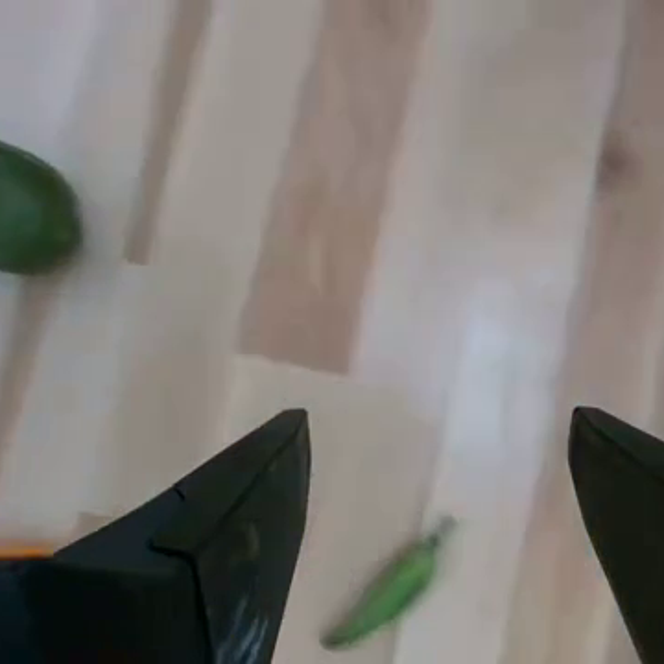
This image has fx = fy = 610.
Before approaching the small green chilli at [391, 581], the arm must first move 0.8 centimetres to the left and 11.7 centimetres down.
Only counting the approach direction, the small green chilli at [391, 581] is forward of the fingertip plane by 9.0 centimetres.
